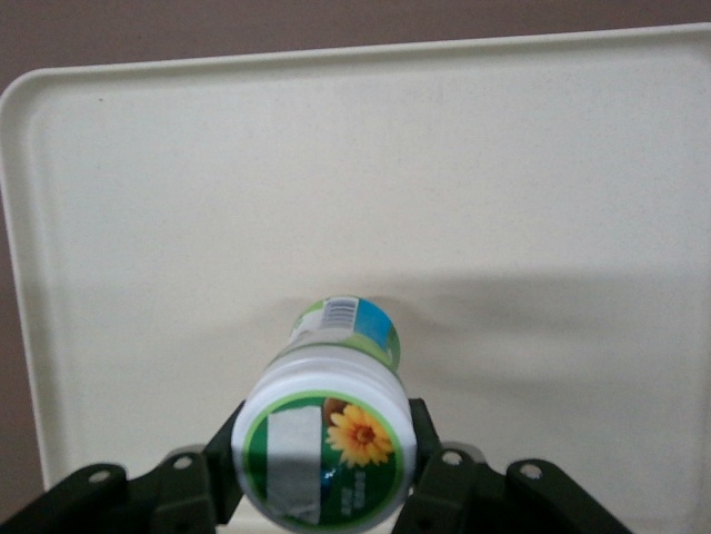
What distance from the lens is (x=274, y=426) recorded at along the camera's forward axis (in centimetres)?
11.9

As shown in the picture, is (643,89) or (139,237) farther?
(139,237)

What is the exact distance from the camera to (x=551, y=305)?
0.225 meters

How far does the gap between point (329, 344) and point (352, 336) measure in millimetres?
16

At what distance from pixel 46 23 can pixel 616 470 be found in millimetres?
394

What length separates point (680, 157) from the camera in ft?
0.688

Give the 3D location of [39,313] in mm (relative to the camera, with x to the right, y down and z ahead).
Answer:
(-187, 27, 247)

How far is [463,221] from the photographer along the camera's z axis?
223mm

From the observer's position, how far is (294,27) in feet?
0.715

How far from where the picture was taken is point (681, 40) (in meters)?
0.202

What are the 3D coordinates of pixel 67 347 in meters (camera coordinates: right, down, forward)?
(-0.175, 0.048, 0.252)

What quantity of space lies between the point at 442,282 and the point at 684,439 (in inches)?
6.14

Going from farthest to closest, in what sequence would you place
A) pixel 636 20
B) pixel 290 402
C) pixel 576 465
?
pixel 576 465 > pixel 636 20 > pixel 290 402

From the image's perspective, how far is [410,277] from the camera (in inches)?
9.04

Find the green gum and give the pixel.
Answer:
(327, 445)

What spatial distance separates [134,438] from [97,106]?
19.4 cm

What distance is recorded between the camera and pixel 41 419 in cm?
25.2
